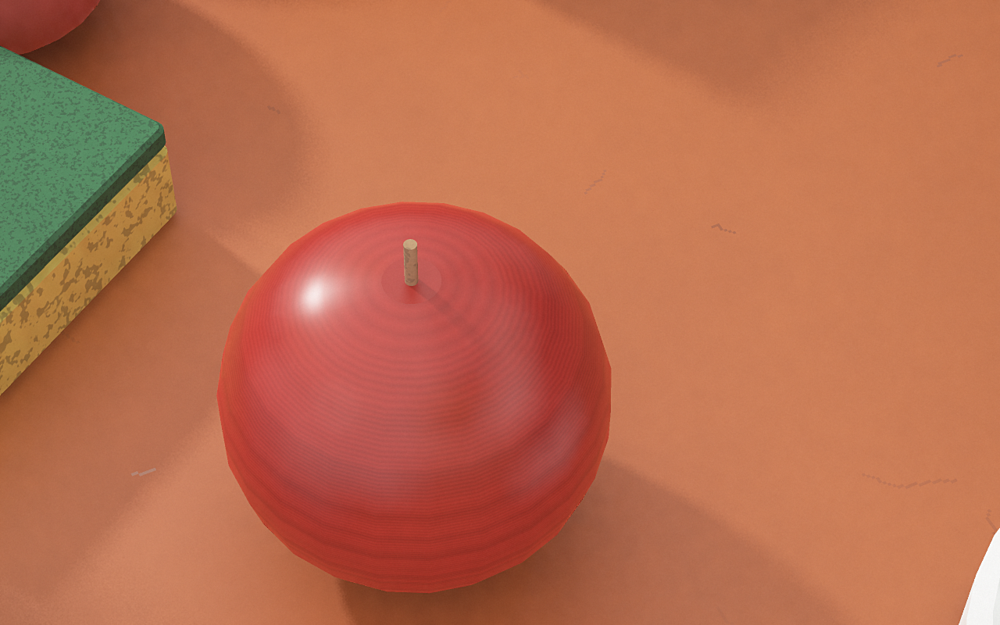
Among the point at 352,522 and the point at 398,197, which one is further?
the point at 398,197

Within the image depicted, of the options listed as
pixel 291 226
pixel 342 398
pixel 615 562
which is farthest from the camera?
pixel 291 226

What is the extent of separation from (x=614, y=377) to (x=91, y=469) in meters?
0.114

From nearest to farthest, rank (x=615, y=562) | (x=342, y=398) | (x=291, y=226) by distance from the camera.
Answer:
1. (x=342, y=398)
2. (x=615, y=562)
3. (x=291, y=226)

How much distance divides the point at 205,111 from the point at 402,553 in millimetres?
164

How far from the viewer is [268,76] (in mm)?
519

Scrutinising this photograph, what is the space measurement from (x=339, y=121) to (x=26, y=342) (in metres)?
0.099

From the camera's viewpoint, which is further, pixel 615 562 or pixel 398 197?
pixel 398 197

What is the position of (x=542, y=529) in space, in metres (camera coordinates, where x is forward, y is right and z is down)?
(0.398, 0.008, 0.041)

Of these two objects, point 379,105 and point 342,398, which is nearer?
point 342,398

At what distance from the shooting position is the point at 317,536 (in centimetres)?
39.1

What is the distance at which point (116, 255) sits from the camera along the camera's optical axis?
0.473 meters

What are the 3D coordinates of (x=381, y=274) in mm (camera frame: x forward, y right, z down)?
(388, -22, -7)

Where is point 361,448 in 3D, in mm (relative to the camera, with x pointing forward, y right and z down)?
(378, -25, 24)

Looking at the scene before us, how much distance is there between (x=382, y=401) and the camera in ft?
1.237

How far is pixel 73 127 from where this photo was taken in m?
0.467

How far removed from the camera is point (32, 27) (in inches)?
19.53

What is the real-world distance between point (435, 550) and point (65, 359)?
0.387 feet

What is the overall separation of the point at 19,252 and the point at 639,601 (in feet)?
0.488

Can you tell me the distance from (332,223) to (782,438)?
11.3cm

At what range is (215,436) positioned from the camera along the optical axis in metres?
0.451

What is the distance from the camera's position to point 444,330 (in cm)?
38.1

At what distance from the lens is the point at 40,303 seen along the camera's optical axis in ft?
1.487
